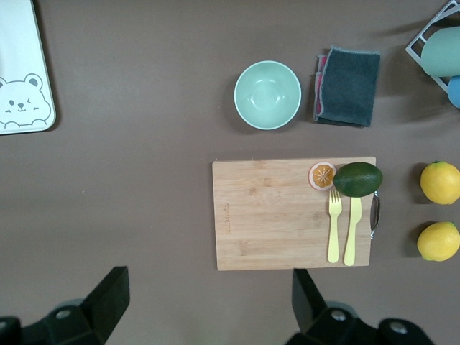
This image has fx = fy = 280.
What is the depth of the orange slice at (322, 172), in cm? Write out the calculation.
Physical span ≈ 5.7 cm
Opposite edges: (322, 162), (322, 190)
Apparent span = 190 - 162 = 28 px
Depth = focal length * physical span / apparent span = 280 * 5.7 / 28 = 57.0 cm
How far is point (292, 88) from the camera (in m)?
0.509
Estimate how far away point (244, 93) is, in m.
0.530
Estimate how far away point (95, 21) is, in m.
0.532
